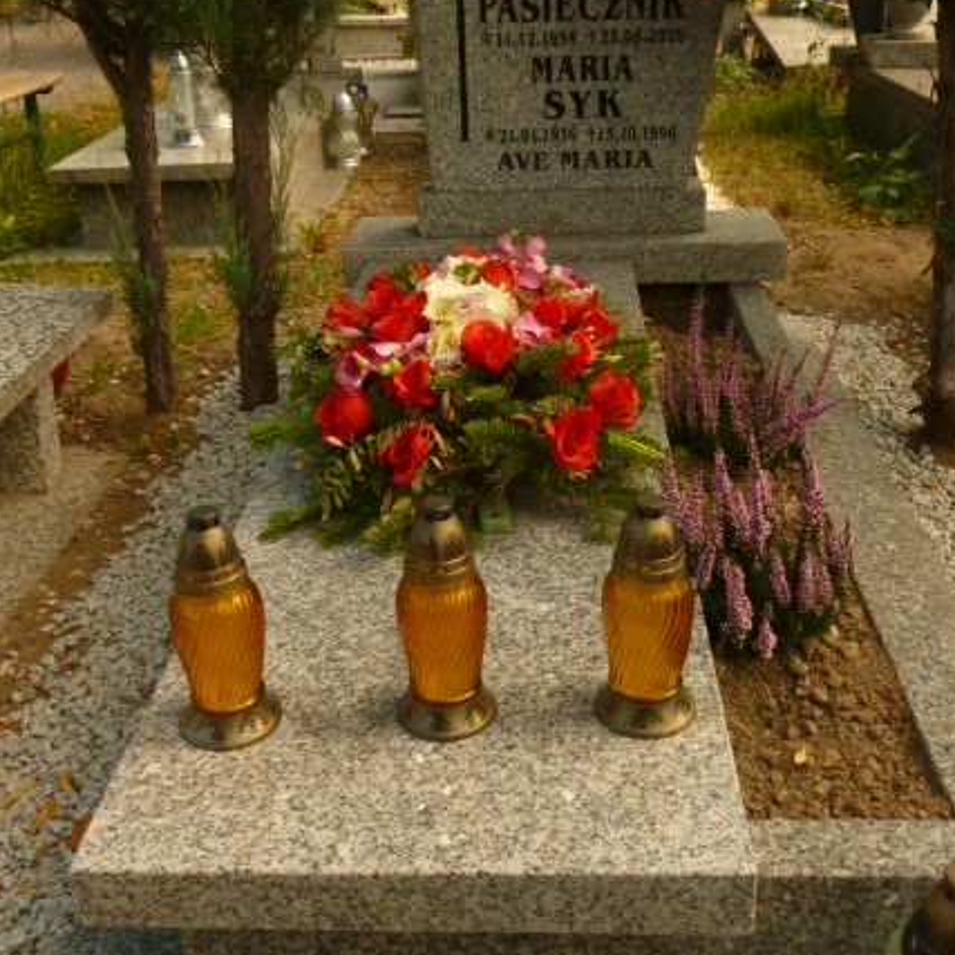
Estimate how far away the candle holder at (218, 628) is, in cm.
113.8
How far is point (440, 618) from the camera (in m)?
1.090
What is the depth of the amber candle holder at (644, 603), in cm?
113.2
